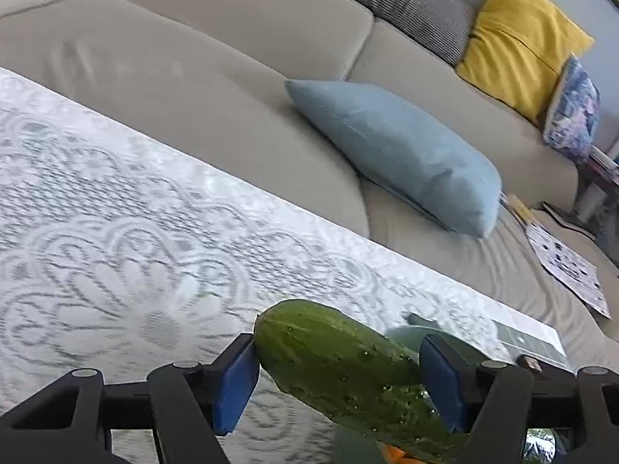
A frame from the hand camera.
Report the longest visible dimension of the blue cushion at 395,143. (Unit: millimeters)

451 millimeters

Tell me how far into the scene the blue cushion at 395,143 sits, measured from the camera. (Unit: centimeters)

80.3 centimeters

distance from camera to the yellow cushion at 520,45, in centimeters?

134.0 centimeters

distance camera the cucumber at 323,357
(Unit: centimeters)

14.5 centimeters

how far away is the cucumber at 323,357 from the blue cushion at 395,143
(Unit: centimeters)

69.4 centimeters

